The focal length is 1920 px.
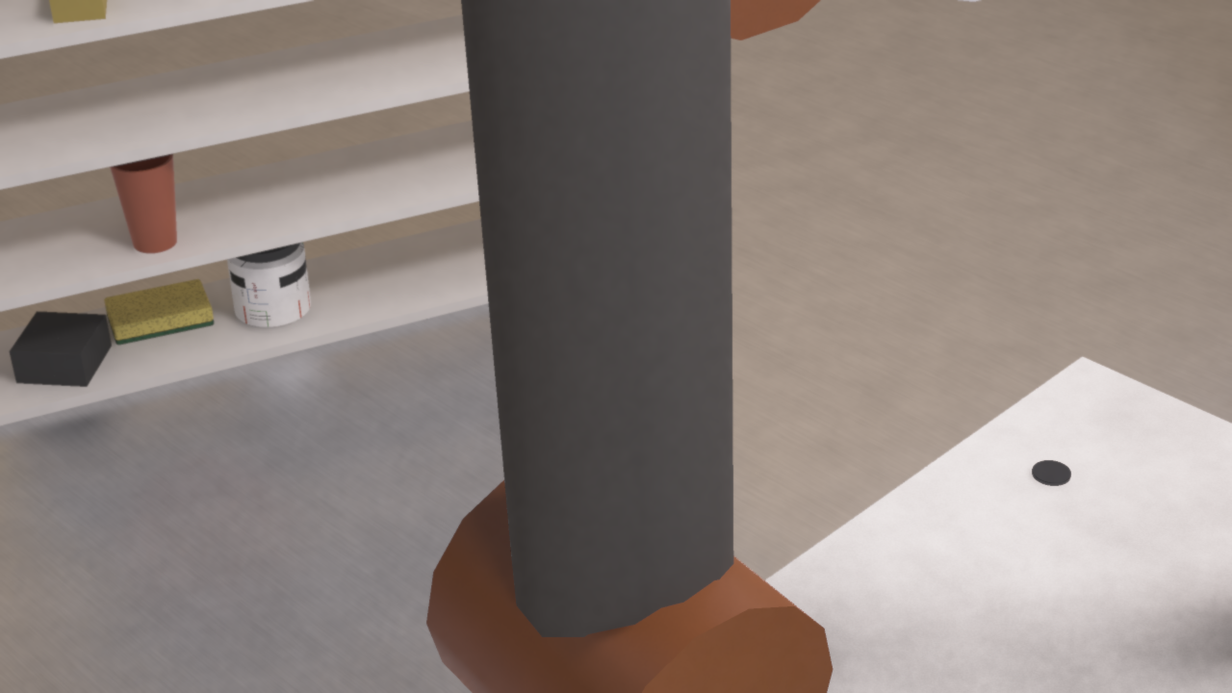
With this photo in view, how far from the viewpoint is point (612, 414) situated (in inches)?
18.51

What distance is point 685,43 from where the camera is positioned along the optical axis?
42.3 centimetres

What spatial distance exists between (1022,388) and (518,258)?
5.712ft

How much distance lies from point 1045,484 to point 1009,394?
1.241 meters

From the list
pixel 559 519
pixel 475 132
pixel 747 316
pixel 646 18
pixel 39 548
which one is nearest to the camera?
pixel 646 18

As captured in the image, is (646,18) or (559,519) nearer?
(646,18)

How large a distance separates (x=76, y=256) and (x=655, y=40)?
5.857ft

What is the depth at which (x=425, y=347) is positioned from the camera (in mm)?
2215

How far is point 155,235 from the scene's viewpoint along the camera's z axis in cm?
208.8

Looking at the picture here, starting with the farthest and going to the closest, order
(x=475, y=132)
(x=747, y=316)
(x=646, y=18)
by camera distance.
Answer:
(x=747, y=316) → (x=475, y=132) → (x=646, y=18)

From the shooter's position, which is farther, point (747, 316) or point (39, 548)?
point (747, 316)

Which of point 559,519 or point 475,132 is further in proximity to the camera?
point 559,519

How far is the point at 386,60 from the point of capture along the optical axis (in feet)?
7.154

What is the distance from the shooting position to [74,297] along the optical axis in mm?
2320

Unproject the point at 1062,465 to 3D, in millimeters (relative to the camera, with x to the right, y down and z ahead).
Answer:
(211, 56, 909)

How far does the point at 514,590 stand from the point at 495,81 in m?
0.165

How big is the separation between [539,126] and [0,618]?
60.84 inches

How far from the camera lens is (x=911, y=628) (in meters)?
0.818

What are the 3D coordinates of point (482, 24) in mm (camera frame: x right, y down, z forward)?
(-30, -71, 425)

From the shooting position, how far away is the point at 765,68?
2.832 m

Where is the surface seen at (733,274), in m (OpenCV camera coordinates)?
(0.144, -0.088, 2.341)

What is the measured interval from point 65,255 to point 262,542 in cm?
42.6

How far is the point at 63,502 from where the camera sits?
6.499 feet
